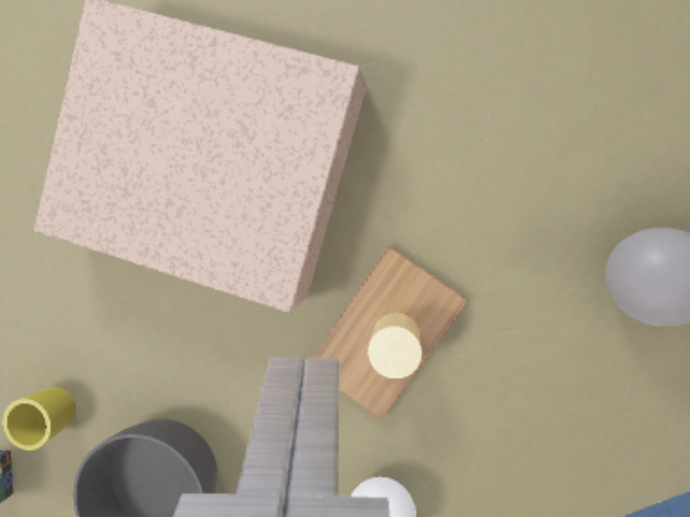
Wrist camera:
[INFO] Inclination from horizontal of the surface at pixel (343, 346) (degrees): 0
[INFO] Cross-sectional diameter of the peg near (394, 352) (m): 0.029
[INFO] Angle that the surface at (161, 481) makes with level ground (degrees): 0
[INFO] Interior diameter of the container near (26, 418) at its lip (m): 0.029
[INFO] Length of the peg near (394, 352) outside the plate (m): 0.036
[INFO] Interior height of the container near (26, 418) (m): 0.021
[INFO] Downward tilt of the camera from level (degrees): 80
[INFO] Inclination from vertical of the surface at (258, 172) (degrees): 90
